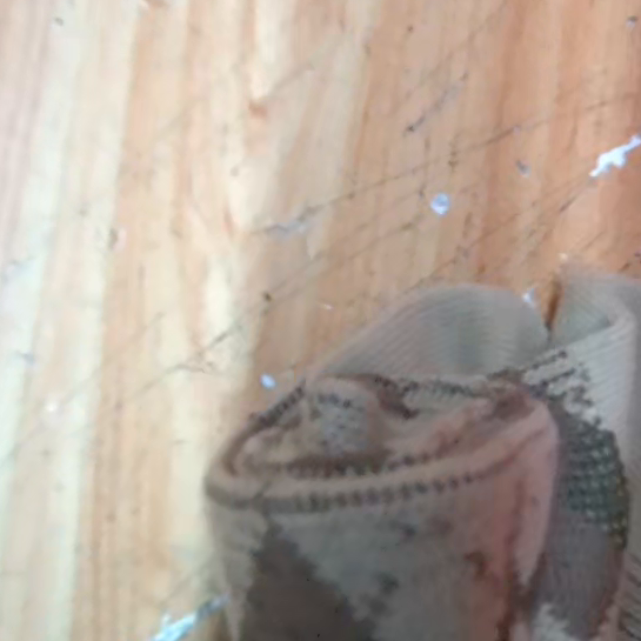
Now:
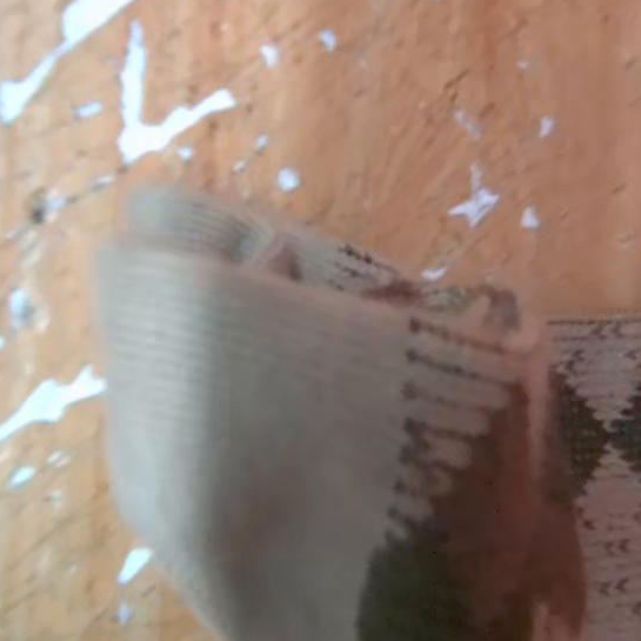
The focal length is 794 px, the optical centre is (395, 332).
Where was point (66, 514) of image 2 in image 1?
out of view
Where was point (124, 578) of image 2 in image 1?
out of view
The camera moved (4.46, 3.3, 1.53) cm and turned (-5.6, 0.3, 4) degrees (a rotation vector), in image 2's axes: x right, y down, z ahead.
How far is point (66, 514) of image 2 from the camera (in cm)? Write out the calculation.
Match in image 1: out of view, so can't triangulate
Depth by eye ≈ 10.1 cm
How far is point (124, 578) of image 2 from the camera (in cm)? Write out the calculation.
Match in image 1: out of view, so can't triangulate
Depth by eye ≈ 10.4 cm
